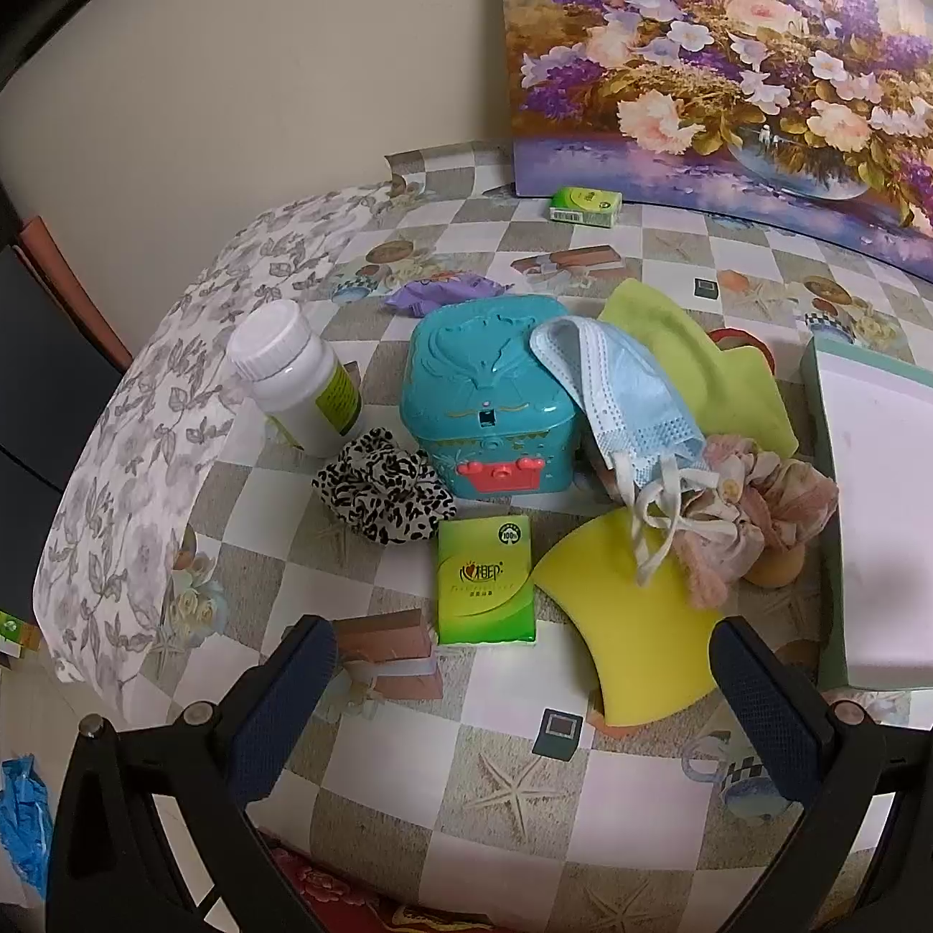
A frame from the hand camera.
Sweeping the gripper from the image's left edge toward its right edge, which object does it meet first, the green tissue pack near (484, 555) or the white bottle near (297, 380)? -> the white bottle
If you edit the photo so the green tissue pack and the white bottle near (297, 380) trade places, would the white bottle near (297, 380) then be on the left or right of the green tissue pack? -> right
